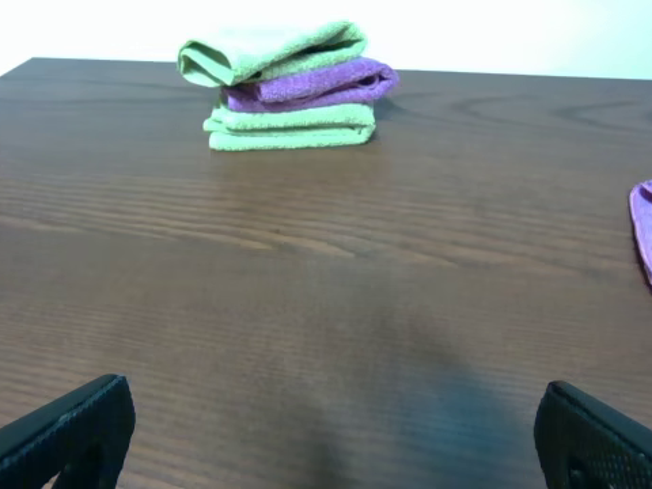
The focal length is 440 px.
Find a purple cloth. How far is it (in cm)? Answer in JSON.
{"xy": [352, 82], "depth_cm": 41.4}
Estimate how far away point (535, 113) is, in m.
0.474
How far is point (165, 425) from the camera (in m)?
0.232
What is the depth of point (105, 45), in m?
0.661
